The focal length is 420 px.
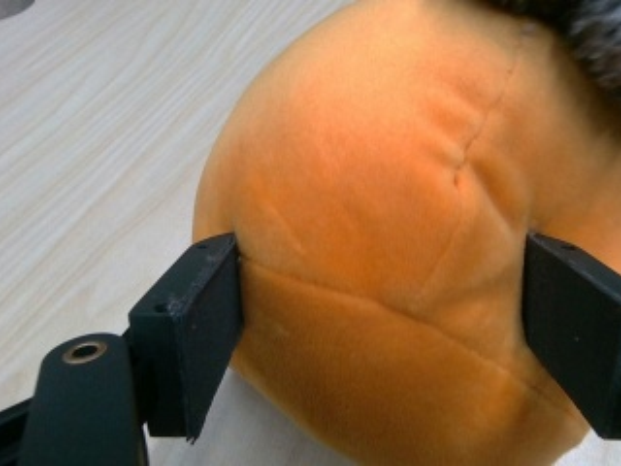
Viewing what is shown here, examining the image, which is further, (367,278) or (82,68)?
(82,68)

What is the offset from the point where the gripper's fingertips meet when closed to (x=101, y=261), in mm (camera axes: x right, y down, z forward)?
(-108, 5, 77)

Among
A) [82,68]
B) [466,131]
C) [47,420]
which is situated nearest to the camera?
[47,420]

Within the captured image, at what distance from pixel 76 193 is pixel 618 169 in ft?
0.736

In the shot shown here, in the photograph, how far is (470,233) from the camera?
7.4cm

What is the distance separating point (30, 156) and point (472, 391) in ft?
0.831

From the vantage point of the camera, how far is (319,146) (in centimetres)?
7.9

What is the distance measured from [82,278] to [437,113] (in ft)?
0.549

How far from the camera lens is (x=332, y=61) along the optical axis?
84 millimetres

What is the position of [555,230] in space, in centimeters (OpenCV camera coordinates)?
(5.2, -0.1, 8.5)

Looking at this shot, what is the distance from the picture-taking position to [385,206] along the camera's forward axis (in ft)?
0.248

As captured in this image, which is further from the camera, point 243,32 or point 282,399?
point 243,32

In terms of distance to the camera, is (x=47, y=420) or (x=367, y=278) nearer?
(x=47, y=420)

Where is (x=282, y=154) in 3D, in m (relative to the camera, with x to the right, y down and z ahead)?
(-0.005, -0.015, 0.082)

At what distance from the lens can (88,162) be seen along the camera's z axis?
0.754 feet

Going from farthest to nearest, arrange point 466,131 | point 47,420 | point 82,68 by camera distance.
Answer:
point 82,68 → point 466,131 → point 47,420

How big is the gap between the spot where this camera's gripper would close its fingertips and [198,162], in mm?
137

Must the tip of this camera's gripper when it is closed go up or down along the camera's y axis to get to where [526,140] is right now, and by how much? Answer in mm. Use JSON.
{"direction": "up", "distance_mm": 28}

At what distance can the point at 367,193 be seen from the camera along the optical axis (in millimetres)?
76

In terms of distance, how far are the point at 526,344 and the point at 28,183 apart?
0.242m

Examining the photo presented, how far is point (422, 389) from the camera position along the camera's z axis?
0.257ft

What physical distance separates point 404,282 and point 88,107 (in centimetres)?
25.0

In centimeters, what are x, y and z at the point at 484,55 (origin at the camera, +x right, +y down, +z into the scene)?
(3.4, -3.5, 8.0)

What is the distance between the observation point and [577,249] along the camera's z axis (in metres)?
0.078

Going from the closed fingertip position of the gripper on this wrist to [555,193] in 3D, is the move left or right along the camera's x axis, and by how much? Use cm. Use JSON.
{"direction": "right", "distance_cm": 3.2}

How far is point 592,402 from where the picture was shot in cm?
6.7
